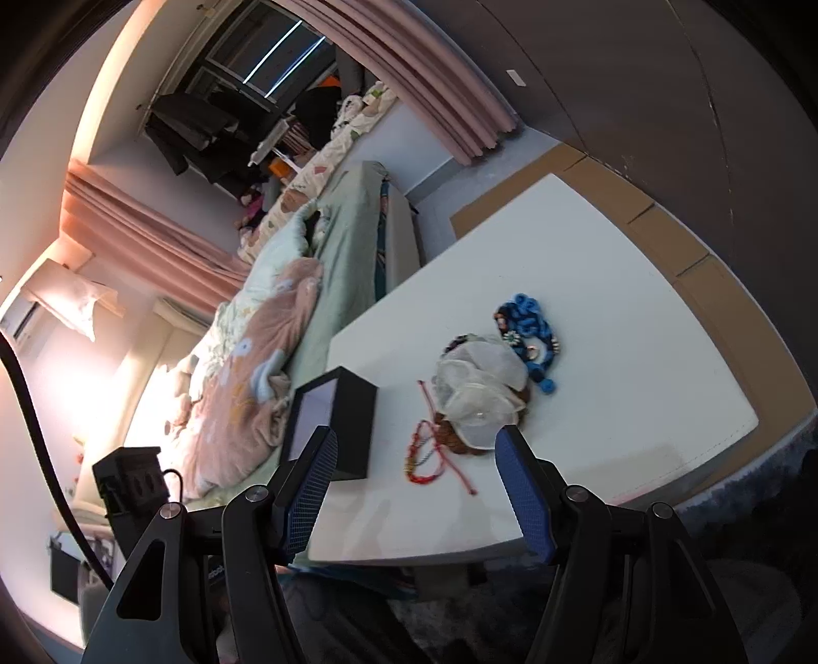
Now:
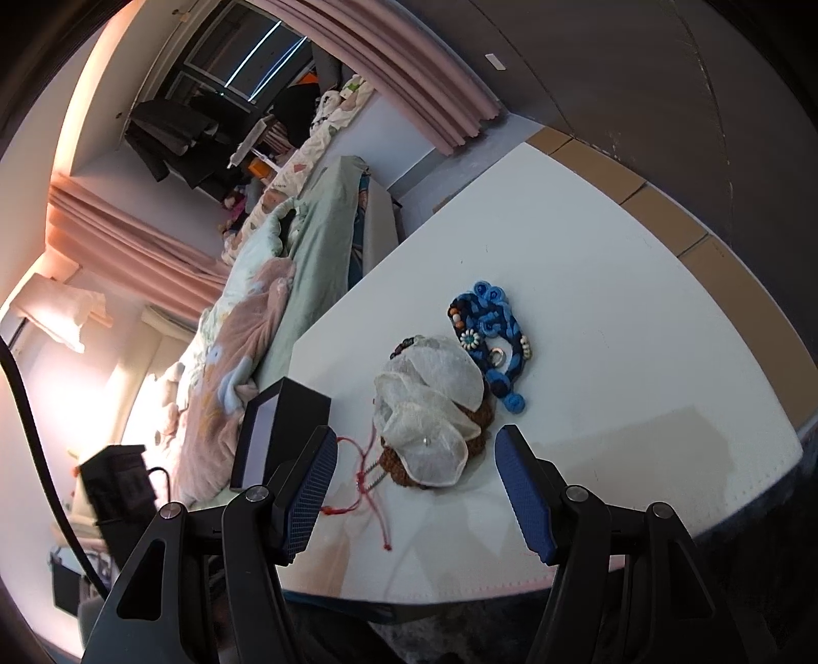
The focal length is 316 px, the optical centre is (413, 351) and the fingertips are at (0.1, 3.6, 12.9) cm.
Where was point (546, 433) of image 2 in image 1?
[573, 408]
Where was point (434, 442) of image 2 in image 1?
[488, 414]
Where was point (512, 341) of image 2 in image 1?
[545, 341]
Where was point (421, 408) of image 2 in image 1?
[482, 386]
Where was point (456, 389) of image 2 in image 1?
[506, 374]
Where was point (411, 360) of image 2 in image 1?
[470, 351]
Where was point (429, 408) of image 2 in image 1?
[488, 386]
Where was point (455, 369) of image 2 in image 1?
[505, 359]
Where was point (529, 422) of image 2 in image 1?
[557, 402]
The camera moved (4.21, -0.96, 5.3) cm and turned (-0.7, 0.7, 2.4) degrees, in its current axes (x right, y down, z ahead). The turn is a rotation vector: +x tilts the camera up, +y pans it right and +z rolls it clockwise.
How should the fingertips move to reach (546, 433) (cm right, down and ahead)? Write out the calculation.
Match in image 1: (573, 408)
Lens distortion: noticeable, but triangulation still works here
With the camera's turn undone = (573, 408) rotated by (0.7, -0.7, -2.4) degrees = (570, 397)
Parallax in y = 397 − 433 = -36 px
Pixels from centre = 397 − 351 = 46 px
Depth = (focal length × move down − pixels from centre × move ahead) / parallax = (316 × (-0.96) − 46 × 5.3) / (-36) = (-303.36 − 243.8) / (-36) = -547.16 / (-36) = 15.2 cm
Right of the camera ≈ 7.0 cm
Down from the camera ≈ 4.3 cm
From the fingertips = (right, down, depth) − fingertips = (7.0, 4.3, 15.2) − (0.1, 3.6, 12.9) = (6.9, 0.7, 2.3) cm
Is that point where the fingertips would close? no
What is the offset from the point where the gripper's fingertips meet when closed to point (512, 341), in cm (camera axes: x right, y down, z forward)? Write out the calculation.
Match in image 1: (545, 341)
Lens distortion: too large to triangulate
Depth ≈ 18.0 cm
Right of the camera ≈ 5.8 cm
Down from the camera ≈ -0.6 cm
From the fingertips = (right, down, depth) − fingertips = (5.8, -0.6, 18.0) − (0.1, 3.6, 12.9) = (5.7, -4.2, 5.1) cm
Is that point where the fingertips would close? no
